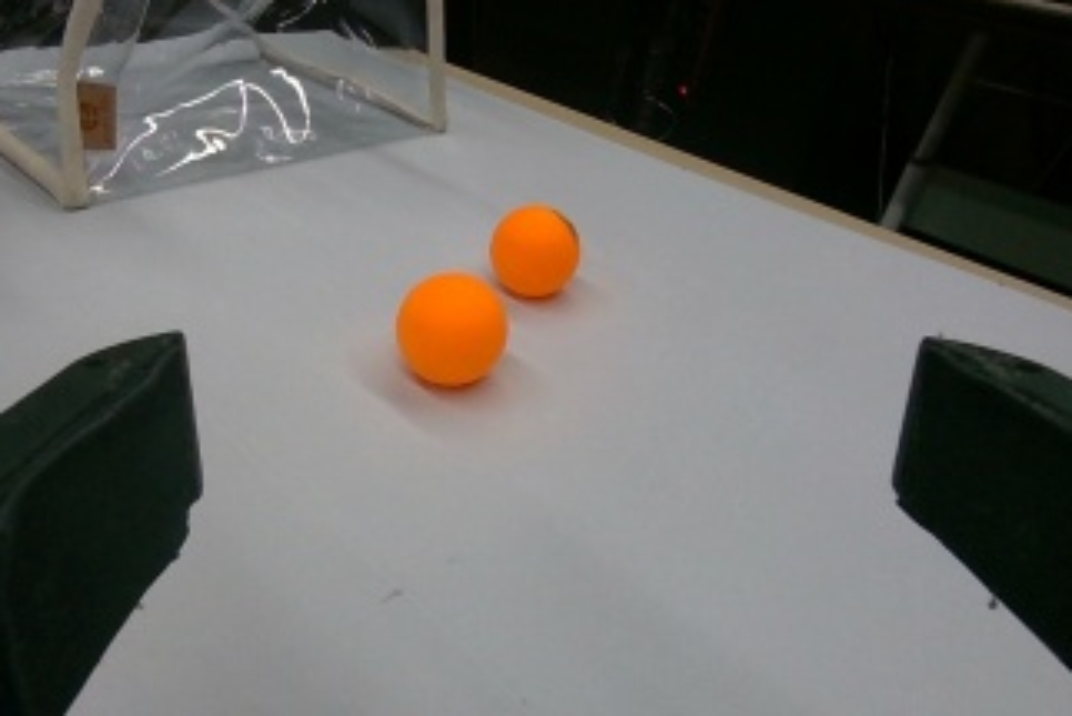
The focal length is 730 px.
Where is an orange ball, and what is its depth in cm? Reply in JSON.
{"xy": [454, 324], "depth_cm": 24.6}
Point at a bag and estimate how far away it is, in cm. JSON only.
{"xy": [171, 51], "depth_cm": 37.7}
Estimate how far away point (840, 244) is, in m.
0.428
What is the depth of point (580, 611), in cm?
19.3
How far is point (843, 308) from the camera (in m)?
0.360
